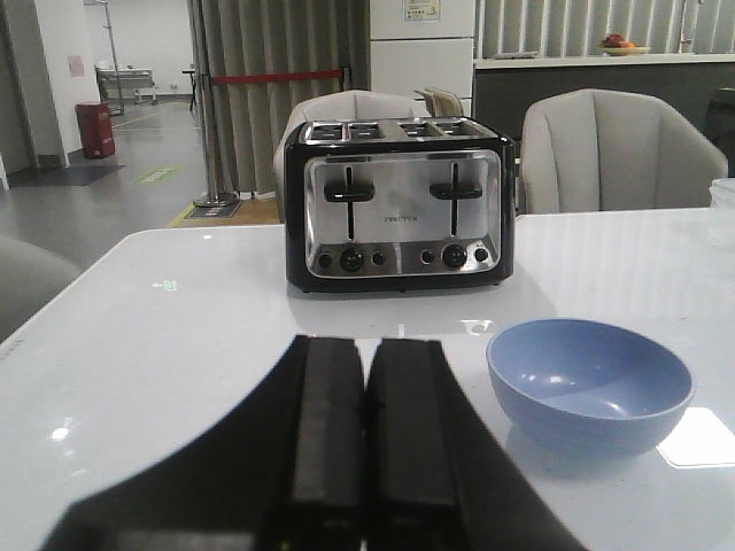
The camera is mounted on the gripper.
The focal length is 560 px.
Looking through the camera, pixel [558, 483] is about 14.5 inches away.
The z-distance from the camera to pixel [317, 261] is 24.8 inches.
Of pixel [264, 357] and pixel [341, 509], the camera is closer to pixel [341, 509].
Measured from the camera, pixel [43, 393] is 18.8 inches away.
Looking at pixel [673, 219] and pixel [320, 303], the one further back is pixel [673, 219].
